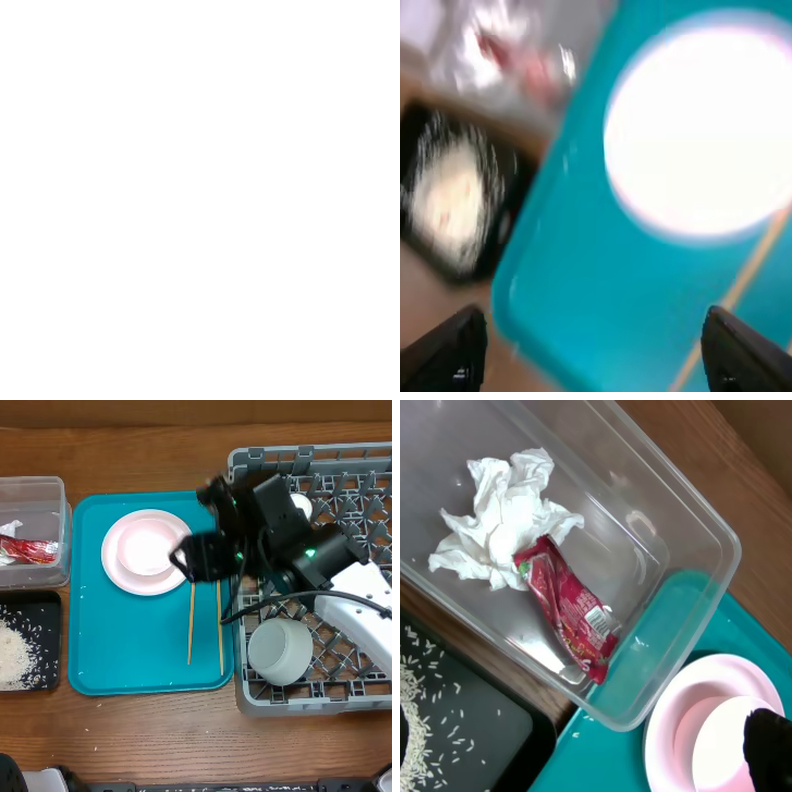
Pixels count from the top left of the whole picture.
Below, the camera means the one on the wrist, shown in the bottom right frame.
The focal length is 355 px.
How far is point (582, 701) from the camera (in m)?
0.24
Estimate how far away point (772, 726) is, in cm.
8.4
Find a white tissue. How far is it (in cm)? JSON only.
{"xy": [500, 520], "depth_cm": 27.3}
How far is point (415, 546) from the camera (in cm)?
29.6
